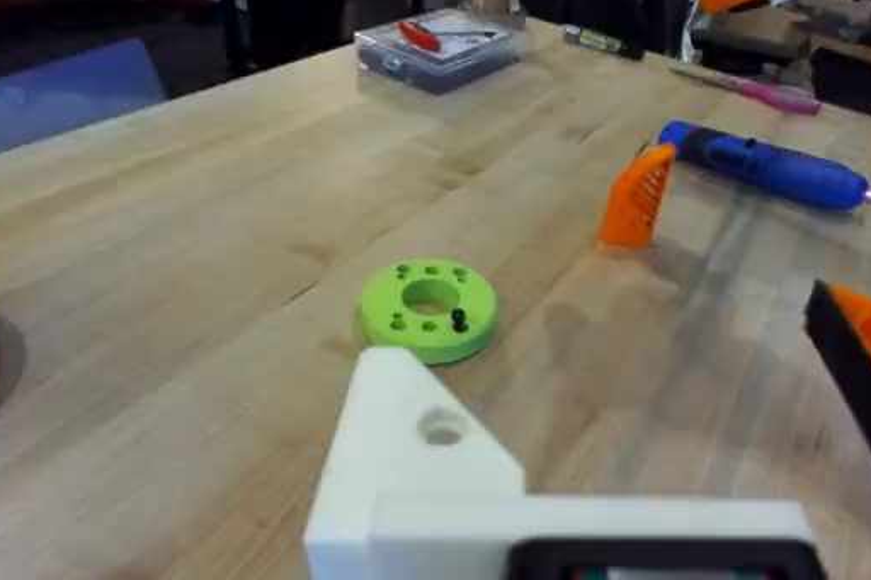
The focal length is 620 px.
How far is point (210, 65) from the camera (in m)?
2.906
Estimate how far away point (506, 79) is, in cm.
79.3
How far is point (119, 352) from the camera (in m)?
0.363
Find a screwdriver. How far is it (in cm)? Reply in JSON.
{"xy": [815, 181], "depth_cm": 58.9}
